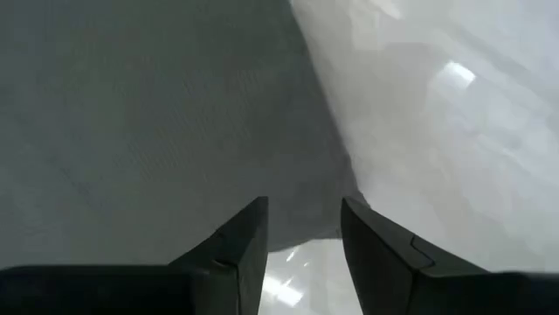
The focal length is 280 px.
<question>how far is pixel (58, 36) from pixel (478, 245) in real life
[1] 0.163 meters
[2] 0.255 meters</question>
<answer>2</answer>
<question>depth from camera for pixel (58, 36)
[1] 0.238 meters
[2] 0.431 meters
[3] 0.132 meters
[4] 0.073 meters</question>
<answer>3</answer>
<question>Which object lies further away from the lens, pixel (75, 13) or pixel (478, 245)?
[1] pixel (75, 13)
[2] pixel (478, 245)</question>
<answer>2</answer>
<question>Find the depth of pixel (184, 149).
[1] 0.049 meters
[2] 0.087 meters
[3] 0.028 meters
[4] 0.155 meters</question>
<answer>4</answer>
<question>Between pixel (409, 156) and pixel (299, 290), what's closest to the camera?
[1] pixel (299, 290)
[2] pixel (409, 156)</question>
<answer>2</answer>
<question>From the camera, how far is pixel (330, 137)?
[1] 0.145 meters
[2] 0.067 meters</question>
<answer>1</answer>
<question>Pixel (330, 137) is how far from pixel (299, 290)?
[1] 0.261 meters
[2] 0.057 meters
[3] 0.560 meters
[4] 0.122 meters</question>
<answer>4</answer>
